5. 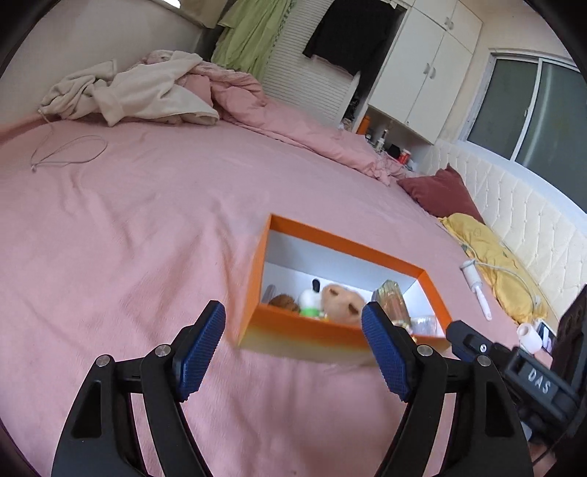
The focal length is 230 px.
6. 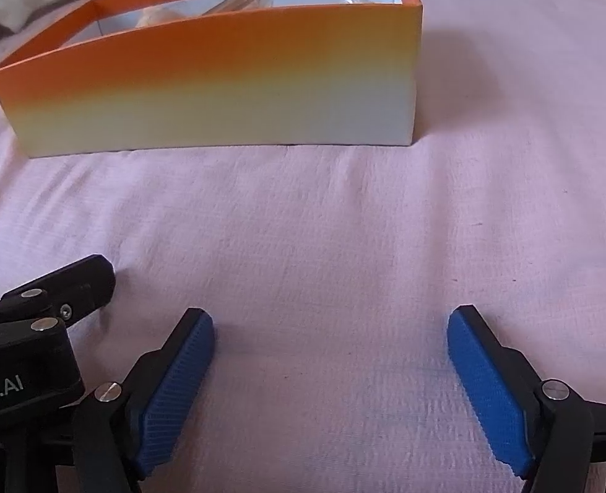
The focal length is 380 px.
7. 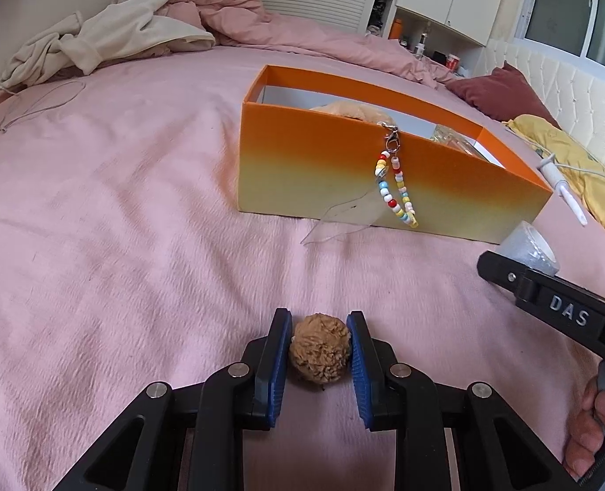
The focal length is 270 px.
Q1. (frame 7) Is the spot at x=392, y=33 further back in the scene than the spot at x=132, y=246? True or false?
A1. True

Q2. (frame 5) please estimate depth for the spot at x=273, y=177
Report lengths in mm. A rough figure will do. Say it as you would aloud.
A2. Five hundred three millimetres

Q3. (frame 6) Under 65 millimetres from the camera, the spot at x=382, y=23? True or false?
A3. False

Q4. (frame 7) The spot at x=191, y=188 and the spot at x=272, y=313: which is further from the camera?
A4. The spot at x=191, y=188

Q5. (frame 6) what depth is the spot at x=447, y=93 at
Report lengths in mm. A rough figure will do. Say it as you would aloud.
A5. One hundred eighty-one millimetres

